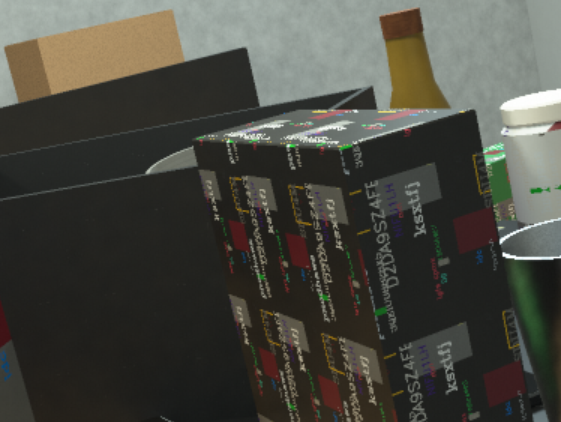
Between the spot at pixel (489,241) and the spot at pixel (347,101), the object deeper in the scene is the spot at pixel (347,101).
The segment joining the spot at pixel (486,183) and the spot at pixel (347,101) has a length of 46 centimeters.
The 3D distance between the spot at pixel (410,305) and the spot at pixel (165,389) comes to 36 centimeters.
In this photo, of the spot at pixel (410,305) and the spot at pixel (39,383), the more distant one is the spot at pixel (39,383).
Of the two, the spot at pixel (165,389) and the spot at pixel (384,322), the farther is the spot at pixel (165,389).
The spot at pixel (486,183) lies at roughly 45 centimeters from the camera.
